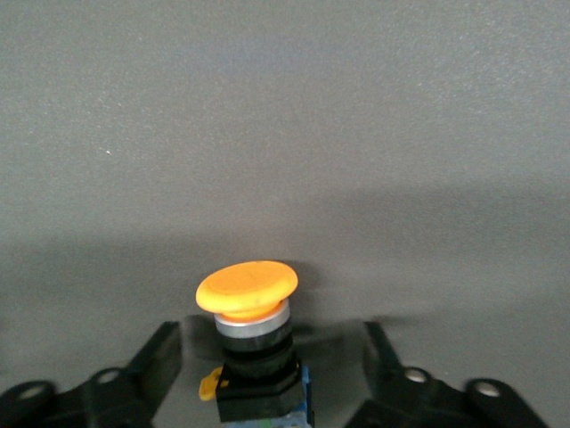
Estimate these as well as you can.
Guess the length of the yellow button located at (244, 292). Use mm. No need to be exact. approximately 40mm
